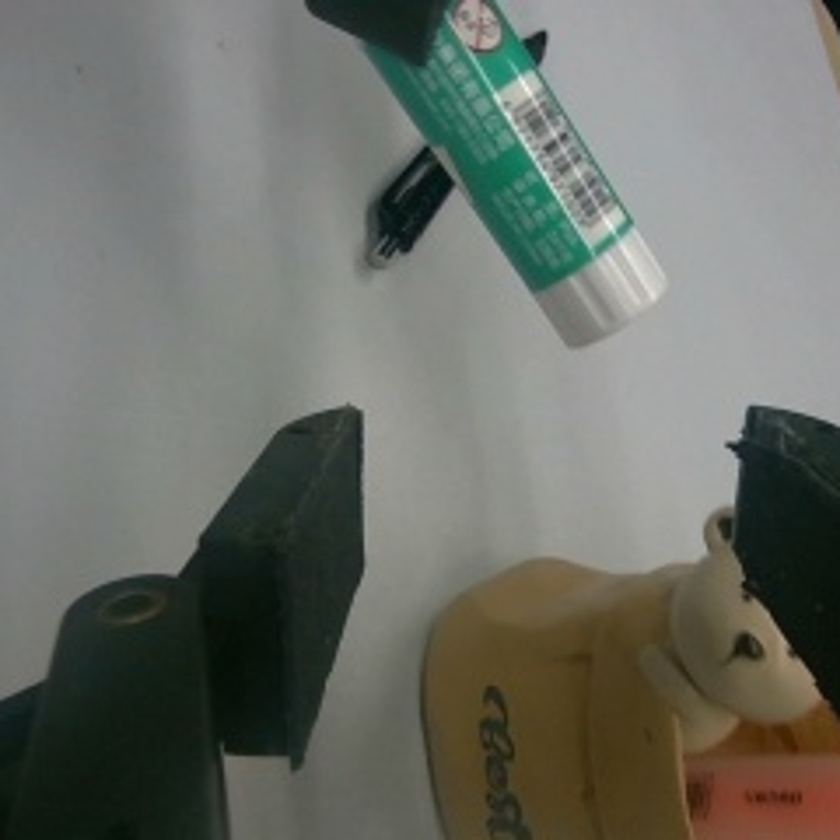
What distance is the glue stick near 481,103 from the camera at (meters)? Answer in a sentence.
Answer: From the viewpoint of this photo, the glue stick near 481,103 is 0.134 meters away.
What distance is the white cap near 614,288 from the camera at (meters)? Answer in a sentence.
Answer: From the viewpoint of this photo, the white cap near 614,288 is 0.143 meters away.
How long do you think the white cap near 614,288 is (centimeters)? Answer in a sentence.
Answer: The object referred to as the white cap near 614,288 is roughly 2.3 centimeters long.
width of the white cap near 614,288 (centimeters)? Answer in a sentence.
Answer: Side to side, the width of the white cap near 614,288 is about 1.3 centimeters.
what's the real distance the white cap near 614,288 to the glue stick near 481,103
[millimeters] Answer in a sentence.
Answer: The white cap near 614,288 and the glue stick near 481,103 are 41 millimeters apart.
